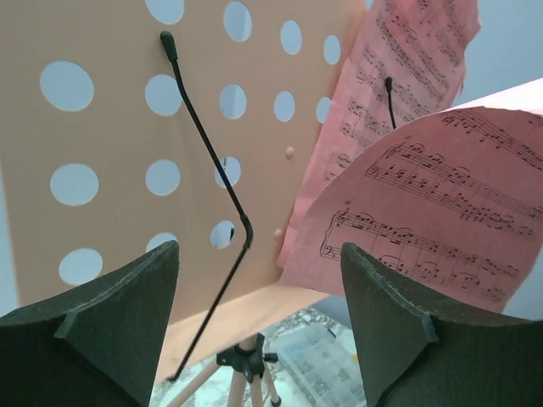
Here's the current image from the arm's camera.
Which direction and how far sideways to align the fingertips with the sheet-music page located at <411, 41>?
right by 13.2cm
Looking down the gripper's axis, how far ahead of the tips is the sheet-music page located at <411, 41>?
around 22.7cm
